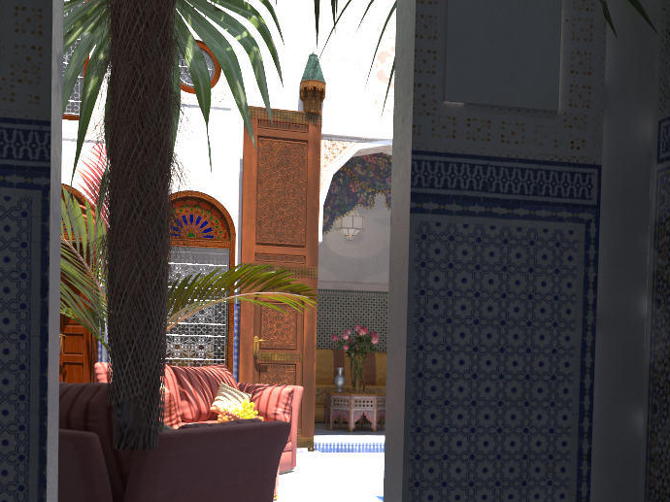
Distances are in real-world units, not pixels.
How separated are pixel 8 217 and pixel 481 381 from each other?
1.00 metres

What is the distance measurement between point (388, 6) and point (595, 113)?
5.11 m

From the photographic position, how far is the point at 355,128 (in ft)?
21.7

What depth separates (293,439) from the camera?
5.32 metres

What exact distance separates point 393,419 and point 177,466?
0.85m

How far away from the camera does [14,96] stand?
1680mm

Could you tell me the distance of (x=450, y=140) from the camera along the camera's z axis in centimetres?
183

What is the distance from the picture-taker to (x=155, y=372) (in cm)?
205

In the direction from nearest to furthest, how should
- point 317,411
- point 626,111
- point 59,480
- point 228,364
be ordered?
point 626,111 → point 59,480 → point 228,364 → point 317,411

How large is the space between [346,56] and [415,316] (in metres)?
5.14

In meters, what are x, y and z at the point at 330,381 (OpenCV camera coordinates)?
(-0.05, 1.29, 8.42)

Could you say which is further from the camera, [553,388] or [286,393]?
[286,393]

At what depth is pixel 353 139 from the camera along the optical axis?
662cm

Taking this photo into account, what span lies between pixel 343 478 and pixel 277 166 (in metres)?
2.42

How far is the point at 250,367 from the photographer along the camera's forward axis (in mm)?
6173

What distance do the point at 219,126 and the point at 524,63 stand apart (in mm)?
4759

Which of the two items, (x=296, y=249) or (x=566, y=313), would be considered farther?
(x=296, y=249)

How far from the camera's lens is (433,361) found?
1.77 meters

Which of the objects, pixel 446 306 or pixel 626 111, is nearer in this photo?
pixel 446 306

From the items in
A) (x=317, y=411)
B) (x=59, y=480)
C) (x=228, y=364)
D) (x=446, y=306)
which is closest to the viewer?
(x=446, y=306)

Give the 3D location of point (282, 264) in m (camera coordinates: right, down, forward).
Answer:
(-0.39, 0.11, 6.32)

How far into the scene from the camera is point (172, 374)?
201 inches

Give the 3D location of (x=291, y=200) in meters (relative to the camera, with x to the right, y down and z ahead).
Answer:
(-0.32, -0.36, 6.40)
